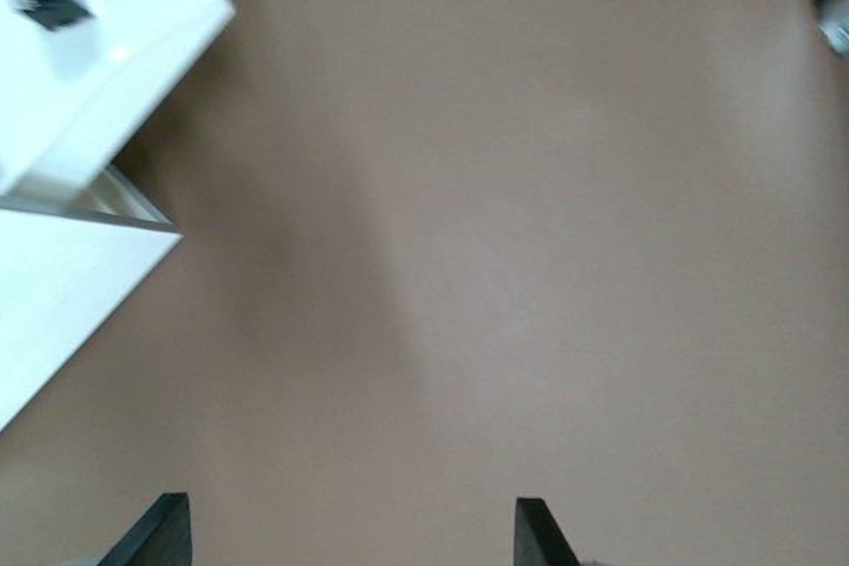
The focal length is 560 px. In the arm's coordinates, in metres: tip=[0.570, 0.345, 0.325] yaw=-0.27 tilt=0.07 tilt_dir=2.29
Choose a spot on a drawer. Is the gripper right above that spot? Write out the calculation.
Drawer: pixel (106, 63)
Spot straight below the gripper: (400, 347)
Offset right in the picture ≈ -0.168 m
Offset up in the picture ≈ 0.196 m
Picture right, in the arm's axes = (cos(yaw), sin(yaw)) = (cos(-0.27), sin(-0.27)) = (0.964, -0.267)
Picture up, in the arm's axes = (-sin(yaw), cos(yaw)) = (0.267, 0.964)
Move = offset right * picture right + offset up * picture up = -0.168 * (0.964, -0.267) + 0.196 * (0.267, 0.964) = (-0.110, 0.234) m
Goal = tip + move = (0.570, 0.345) + (-0.110, 0.234) = (0.460, 0.579) m
Length of the move = sqrt((-0.110)^2 + 0.234^2) = 0.259 m
Lined up (within 0.02 m)? 0.259 >= 0.02, so no
